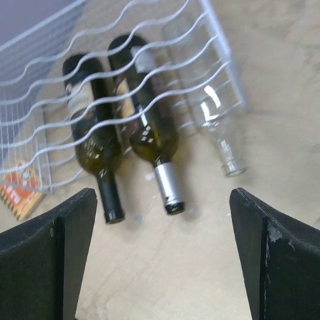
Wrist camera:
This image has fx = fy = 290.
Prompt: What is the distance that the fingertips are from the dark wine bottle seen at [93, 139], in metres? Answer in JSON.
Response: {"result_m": 0.308}

